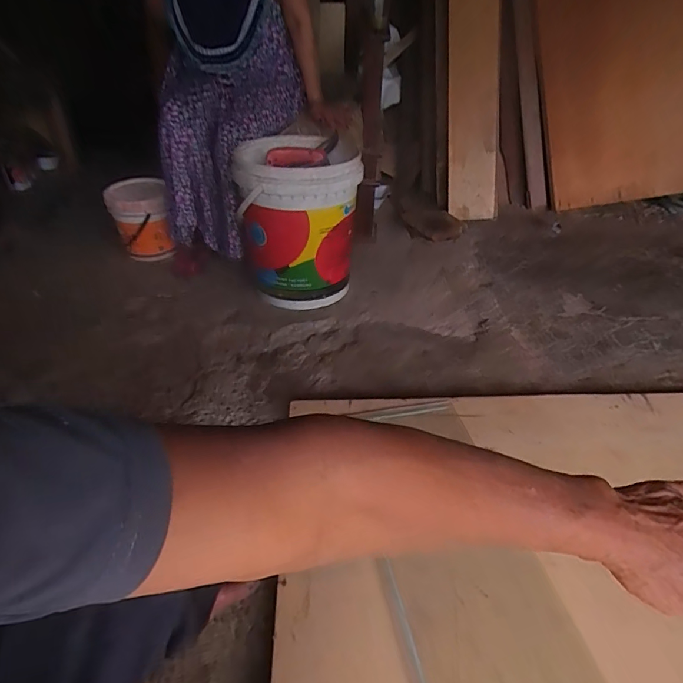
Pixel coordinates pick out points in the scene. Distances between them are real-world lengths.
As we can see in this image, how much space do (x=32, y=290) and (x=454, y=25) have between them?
5.587 ft

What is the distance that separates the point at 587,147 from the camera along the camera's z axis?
173.3cm

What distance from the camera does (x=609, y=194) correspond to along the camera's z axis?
1.73 m

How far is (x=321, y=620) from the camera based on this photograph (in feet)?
1.81

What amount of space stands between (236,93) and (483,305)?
2.821 ft

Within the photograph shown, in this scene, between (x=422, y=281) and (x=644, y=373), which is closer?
(x=644, y=373)

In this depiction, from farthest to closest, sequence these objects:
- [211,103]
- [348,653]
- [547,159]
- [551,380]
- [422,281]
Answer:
[547,159] → [422,281] → [211,103] → [551,380] → [348,653]

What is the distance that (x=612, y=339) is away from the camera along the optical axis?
3.647 feet

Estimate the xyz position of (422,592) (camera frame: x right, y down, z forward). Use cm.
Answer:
(10.3, 32.0, 57.2)

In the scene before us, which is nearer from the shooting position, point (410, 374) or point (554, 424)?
point (554, 424)

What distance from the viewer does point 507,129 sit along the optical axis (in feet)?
5.97

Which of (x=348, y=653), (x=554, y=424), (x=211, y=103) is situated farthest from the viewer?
(x=211, y=103)

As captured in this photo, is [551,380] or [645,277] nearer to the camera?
[551,380]

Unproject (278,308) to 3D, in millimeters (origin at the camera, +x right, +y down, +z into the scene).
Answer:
(-164, -85, 1166)

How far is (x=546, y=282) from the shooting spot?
4.344 ft

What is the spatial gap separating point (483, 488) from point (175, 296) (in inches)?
43.46

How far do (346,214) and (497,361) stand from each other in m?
0.49

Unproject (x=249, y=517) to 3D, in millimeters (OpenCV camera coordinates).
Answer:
(-41, 78, 199)

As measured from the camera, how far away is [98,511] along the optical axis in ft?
0.55

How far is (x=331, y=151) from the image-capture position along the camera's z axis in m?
1.17

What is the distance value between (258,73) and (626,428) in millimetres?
1240

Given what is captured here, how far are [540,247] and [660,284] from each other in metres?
0.36

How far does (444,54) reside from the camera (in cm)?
174.8
